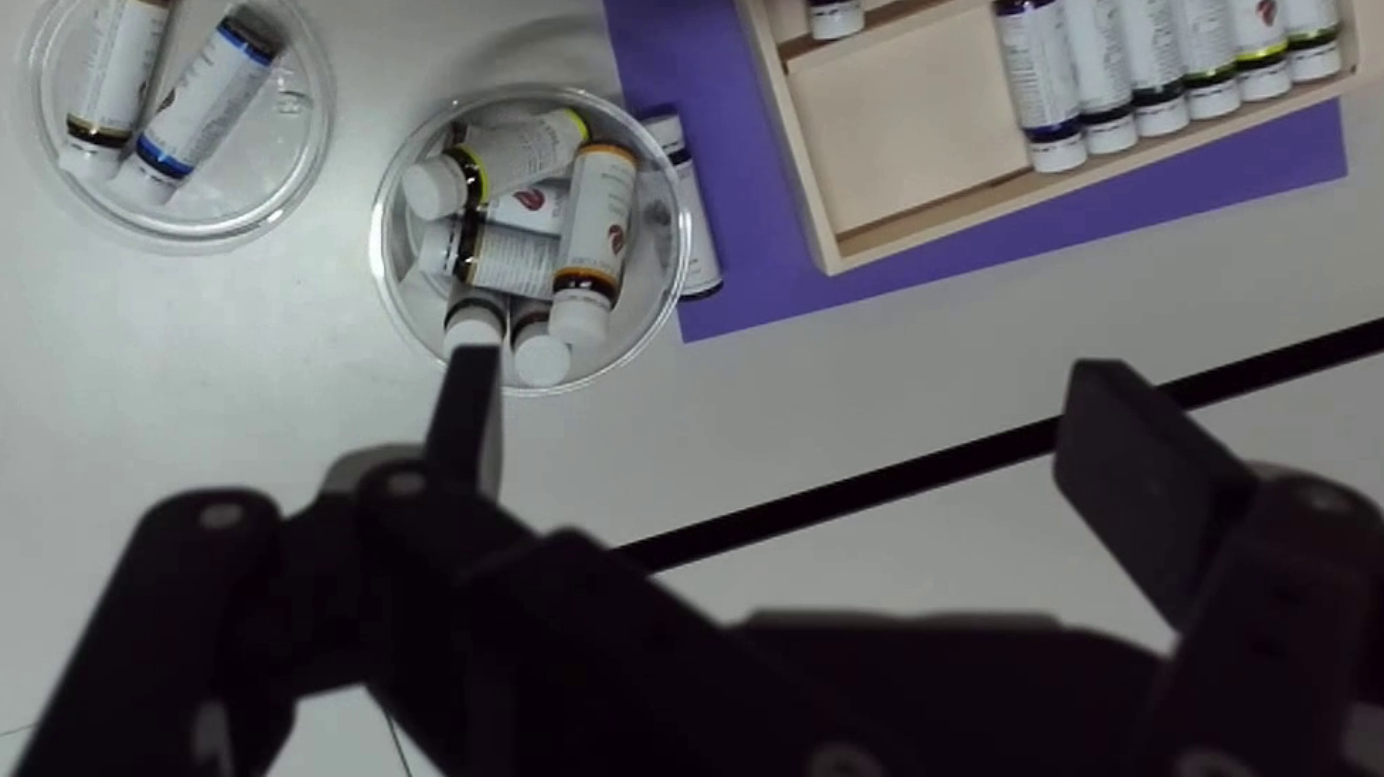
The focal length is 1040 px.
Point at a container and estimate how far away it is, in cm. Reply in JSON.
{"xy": [250, 184], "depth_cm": 43.3}
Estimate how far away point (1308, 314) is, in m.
0.512
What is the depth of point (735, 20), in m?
0.440
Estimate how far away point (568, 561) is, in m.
0.094
